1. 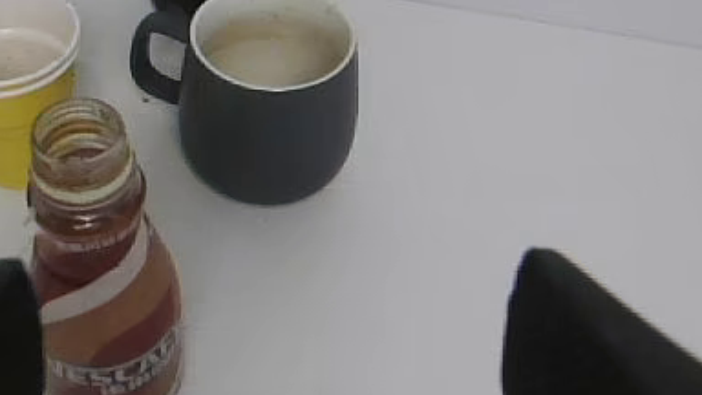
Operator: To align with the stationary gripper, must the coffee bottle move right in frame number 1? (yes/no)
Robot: Yes
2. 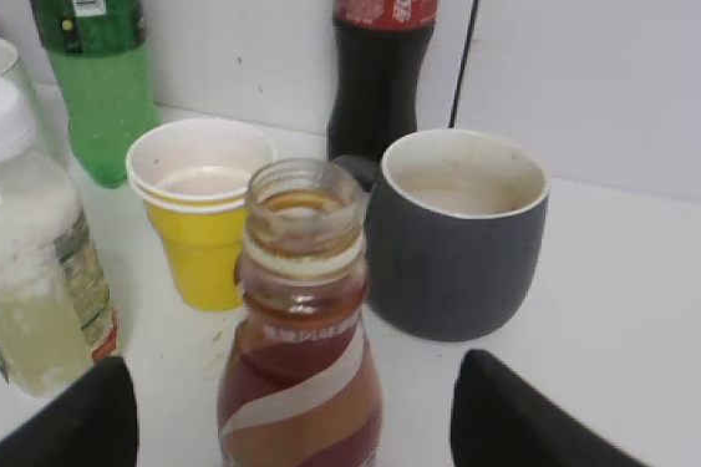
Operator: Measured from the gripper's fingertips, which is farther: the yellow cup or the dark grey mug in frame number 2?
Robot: yellow cup
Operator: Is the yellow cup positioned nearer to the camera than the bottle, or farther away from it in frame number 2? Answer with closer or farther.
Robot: farther
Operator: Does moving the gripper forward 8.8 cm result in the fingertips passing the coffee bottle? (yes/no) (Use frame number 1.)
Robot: No
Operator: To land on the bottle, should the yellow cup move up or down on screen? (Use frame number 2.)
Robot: down
